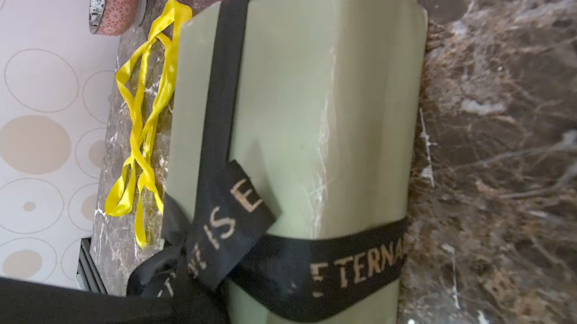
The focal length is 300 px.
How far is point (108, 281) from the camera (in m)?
0.482
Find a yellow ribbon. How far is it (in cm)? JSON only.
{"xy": [176, 13], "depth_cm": 31.9}
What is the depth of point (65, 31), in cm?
55.1
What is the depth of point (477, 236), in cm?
11.9
